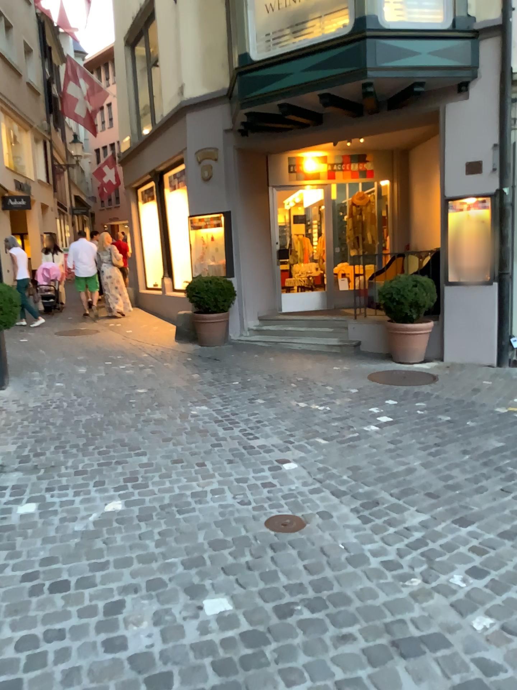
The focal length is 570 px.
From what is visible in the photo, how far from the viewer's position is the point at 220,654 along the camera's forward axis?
1.91 m

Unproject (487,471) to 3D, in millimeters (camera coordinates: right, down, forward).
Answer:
(1385, 808, 3432)

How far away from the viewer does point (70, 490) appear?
3.28 metres

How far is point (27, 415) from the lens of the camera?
15.9ft

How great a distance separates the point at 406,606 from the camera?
2148 mm

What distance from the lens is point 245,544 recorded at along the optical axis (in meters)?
2.66

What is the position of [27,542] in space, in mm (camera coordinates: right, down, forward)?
(-1087, 963, 2689)

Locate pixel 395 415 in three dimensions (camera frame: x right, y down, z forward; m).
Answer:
(1.12, 0.63, 4.62)

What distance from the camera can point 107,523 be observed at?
2.88 meters

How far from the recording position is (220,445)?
405 cm

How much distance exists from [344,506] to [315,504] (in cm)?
16

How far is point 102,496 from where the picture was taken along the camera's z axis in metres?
3.20

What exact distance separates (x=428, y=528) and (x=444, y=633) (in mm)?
796

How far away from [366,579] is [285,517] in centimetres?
66

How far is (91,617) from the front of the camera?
212cm

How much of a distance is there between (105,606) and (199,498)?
1030 millimetres
